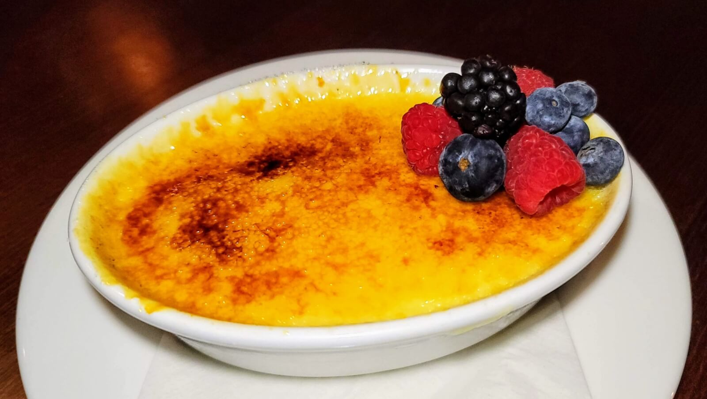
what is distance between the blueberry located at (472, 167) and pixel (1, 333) approximately 14.4 cm
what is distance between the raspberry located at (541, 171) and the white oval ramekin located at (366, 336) approximately 6.3 cm
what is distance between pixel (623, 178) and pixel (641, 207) approximately 2.7 cm
